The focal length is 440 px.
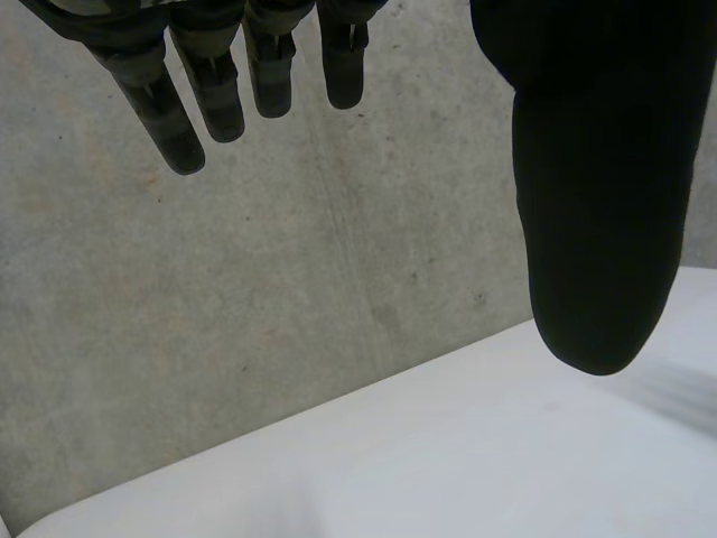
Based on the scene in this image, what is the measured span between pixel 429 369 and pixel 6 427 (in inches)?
24.11

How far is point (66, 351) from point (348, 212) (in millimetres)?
448

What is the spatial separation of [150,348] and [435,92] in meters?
0.594

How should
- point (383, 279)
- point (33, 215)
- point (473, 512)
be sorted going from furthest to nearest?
point (383, 279) → point (33, 215) → point (473, 512)

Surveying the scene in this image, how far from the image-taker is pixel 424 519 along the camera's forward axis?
0.413 meters

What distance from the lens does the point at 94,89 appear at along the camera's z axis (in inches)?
22.62

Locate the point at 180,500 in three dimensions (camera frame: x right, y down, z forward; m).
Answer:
(-0.227, 0.290, 0.555)

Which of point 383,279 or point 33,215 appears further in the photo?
point 383,279

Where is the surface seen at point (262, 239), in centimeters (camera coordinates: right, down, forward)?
(-14.6, -5.0, 66.2)

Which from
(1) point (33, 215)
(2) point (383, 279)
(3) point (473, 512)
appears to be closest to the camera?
(3) point (473, 512)

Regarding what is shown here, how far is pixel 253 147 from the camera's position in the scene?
64.2 centimetres

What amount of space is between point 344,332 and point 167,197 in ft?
1.095

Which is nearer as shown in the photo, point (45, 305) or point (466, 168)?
point (45, 305)

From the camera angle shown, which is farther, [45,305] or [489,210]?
[489,210]

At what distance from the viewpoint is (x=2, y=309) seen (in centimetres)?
57.4

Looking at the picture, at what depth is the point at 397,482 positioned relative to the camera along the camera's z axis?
1.564 feet

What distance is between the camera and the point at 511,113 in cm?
76.8

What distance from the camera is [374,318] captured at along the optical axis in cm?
73.0

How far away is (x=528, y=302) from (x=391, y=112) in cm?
42.5

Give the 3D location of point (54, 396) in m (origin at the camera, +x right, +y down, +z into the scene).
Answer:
(-0.422, 0.171, 0.602)

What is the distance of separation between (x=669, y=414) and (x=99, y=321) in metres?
0.714

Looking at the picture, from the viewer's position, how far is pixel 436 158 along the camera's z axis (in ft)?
2.405

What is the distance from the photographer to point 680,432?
436mm
